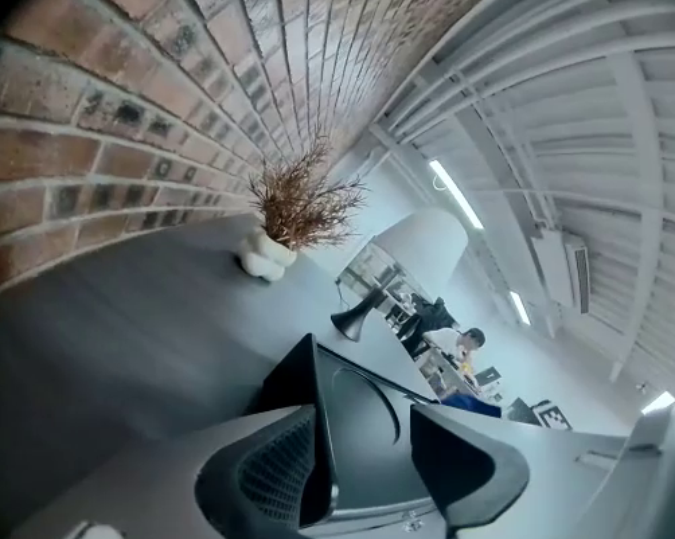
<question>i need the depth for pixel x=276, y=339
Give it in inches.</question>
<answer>Pixel x=276, y=339 sits about 11 in away.</answer>
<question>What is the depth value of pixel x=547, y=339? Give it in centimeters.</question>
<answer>The camera is 261 cm from pixel x=547, y=339.</answer>
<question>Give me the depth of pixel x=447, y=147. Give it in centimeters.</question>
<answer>Roughly 237 cm.</answer>
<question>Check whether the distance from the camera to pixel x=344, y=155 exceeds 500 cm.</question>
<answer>No.</answer>
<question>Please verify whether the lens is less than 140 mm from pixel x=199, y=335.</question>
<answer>No.</answer>
